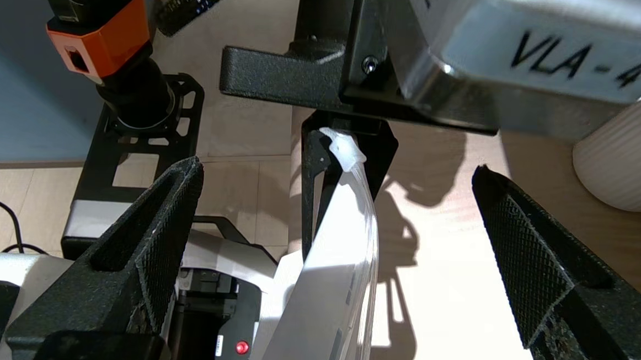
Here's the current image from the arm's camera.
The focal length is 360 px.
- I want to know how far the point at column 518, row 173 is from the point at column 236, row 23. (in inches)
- about 69 in
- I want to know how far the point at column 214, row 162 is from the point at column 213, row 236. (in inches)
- about 20 in
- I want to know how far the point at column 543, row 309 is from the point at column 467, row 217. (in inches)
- about 10 in
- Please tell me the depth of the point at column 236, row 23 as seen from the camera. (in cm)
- about 178 cm
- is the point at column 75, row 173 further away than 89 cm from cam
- yes
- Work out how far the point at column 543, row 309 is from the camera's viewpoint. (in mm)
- about 86 mm
